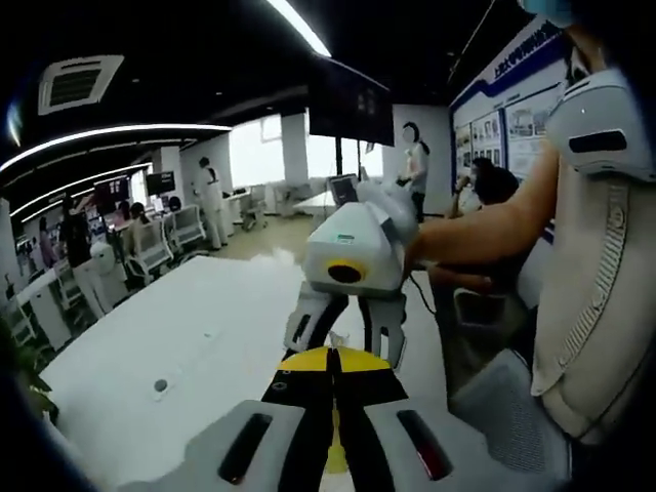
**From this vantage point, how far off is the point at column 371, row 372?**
3.1 in

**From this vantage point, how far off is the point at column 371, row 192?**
6.2 in

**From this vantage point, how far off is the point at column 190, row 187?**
214.5 in

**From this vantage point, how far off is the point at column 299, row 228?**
169.6 in

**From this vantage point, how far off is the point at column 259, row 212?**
180.4 in

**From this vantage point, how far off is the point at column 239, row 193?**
178.3 in

